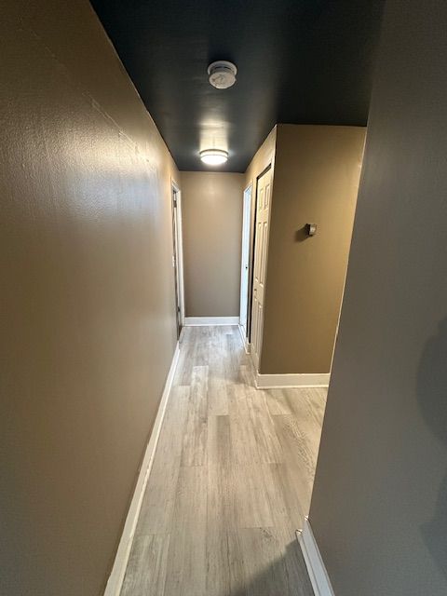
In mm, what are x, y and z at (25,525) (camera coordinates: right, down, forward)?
(-440, 506, 553)

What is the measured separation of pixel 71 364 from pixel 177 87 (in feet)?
4.78

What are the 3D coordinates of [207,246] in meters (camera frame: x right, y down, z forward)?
(-0.24, -0.77, 3.73)

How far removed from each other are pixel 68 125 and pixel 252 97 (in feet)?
3.78

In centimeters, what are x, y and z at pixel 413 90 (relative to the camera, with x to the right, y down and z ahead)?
(45, -50, 60)

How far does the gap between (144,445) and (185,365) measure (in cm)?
134

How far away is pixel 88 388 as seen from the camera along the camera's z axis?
0.85 metres

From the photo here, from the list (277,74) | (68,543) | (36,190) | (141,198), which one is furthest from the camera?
(141,198)

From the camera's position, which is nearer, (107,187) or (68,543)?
(68,543)

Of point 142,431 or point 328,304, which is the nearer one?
point 142,431

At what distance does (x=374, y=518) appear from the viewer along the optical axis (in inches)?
29.6

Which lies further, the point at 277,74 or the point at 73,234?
the point at 277,74

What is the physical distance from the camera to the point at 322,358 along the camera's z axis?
244cm

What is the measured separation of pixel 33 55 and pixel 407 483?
1383 millimetres

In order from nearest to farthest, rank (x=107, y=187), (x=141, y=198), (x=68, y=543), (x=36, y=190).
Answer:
(x=36, y=190) < (x=68, y=543) < (x=107, y=187) < (x=141, y=198)

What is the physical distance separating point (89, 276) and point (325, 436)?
1157 mm

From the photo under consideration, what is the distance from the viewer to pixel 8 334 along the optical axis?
0.52 metres

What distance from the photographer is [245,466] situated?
5.54 feet

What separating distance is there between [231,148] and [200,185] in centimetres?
114

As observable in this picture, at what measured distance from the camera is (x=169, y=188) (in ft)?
8.60

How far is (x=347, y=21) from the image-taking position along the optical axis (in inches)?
35.1

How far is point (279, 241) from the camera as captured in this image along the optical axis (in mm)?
2127

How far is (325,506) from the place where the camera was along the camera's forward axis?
1071mm
